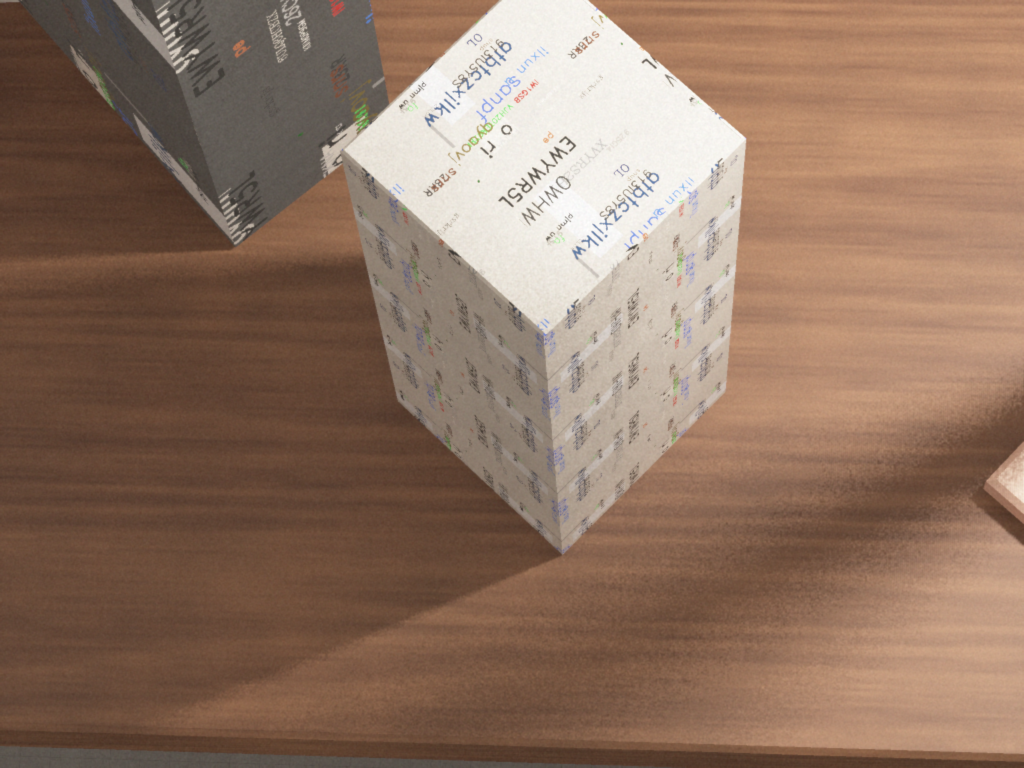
How far back from the lens is the box at <551, 255>? Measure in centimeters. Answer in a sentence.
From the lens, the box at <551, 255> is about 79.4 cm away.
distance from camera to the point at <191, 173>? Measure in centimeters. Answer in a sentence.
The point at <191, 173> has a depth from the camera of 98.8 cm.
Q: distance between the point at <191, 173> and the box at <551, 255>? Measure in centimeters. Answer in a sentence.
Going straight from the point at <191, 173> to the box at <551, 255> covers 22.4 cm.
How far does the camera sit from the point at <551, 344>? Measure in centimeters. Answer in a sentence.
Relative to the camera, the point at <551, 344> sits at a depth of 79.9 cm.
In this photo, does the point at <742, 266> lie less than 160 cm from the point the shot was taken from?
yes
Is the point at <772, 94> at less than 200 cm from the camera?
yes
